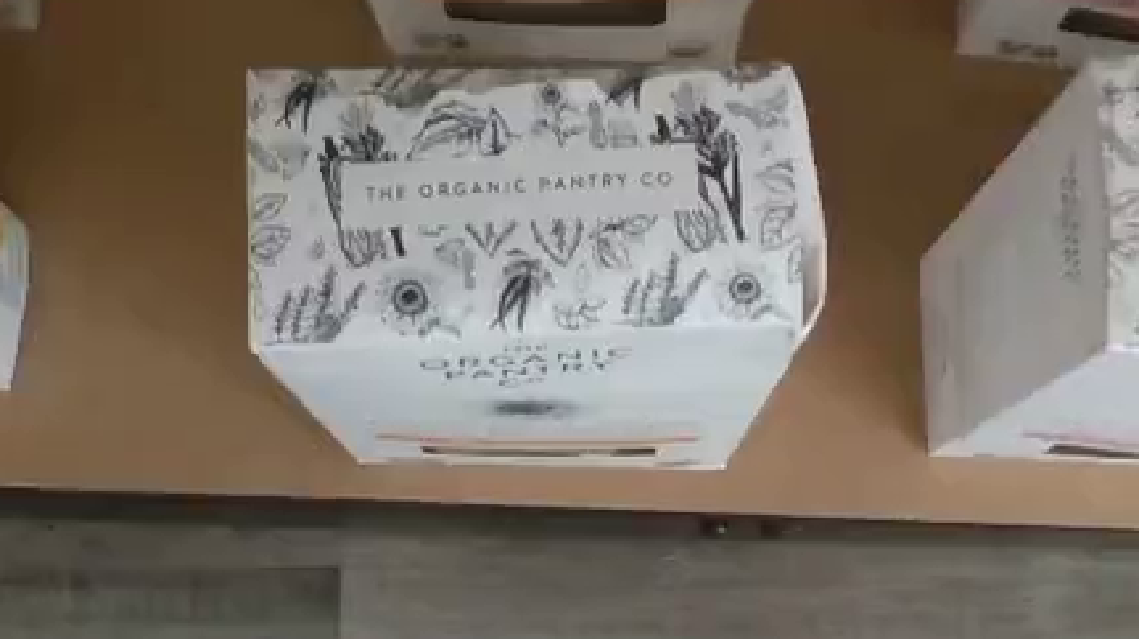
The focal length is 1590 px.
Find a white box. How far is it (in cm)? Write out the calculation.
Pixel: (519, 268)
Edges: (252, 270), (823, 266)
Size in the image = sqrt((823 - 252)^2 + (270 - 266)^2) = 571 px
Real size: about 12.2 cm
Depth = focal length * real size / size in the image = 1590 * 12.2 / 571 = 34.0 cm
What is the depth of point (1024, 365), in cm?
39.8
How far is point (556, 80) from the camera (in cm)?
34.4
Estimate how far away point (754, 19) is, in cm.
54.5
